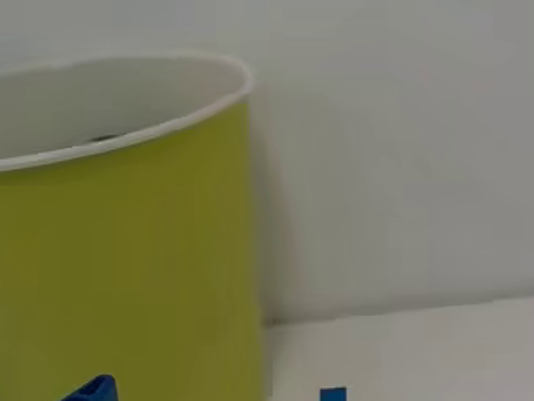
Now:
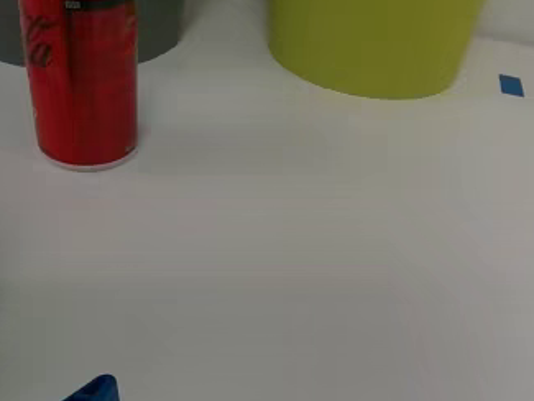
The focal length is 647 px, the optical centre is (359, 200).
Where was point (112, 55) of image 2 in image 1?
out of view
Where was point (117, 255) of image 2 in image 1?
out of view
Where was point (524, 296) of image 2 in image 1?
out of view
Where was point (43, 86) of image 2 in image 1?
out of view
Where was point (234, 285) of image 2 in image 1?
out of view
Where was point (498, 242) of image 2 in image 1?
out of view
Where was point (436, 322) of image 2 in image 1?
out of view
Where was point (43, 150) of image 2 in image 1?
out of view
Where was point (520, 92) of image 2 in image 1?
out of view
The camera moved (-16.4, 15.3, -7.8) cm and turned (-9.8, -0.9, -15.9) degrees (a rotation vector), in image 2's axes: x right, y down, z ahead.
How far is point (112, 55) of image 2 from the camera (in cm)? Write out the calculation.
In image 1: out of view, so can't triangulate
Depth by eye ≈ 31.2 cm
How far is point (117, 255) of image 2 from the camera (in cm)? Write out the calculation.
In image 1: out of view, so can't triangulate
Depth by eye ≈ 29.6 cm
